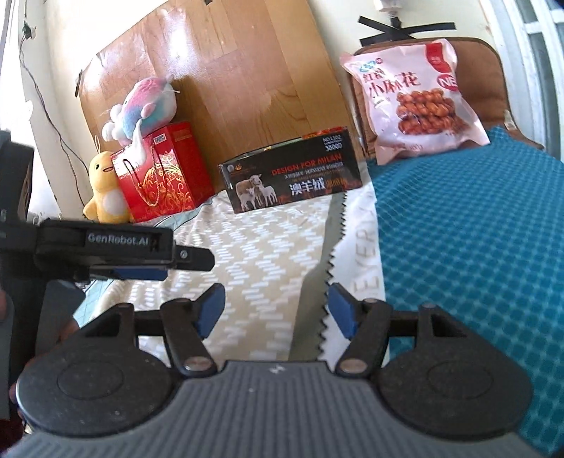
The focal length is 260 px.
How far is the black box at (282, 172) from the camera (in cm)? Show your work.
Actual size ≈ 19.5 cm
Edge pixels: (225, 187), (355, 155)
Size in the image = √((355 − 225)² + (187 − 155)²) = 134 px
Depth = focal length × actual size ÷ size in the image = 260 × 19.5 ÷ 134 = 37.8 cm
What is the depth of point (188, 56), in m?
0.50
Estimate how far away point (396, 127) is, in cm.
37.6
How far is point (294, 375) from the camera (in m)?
0.05
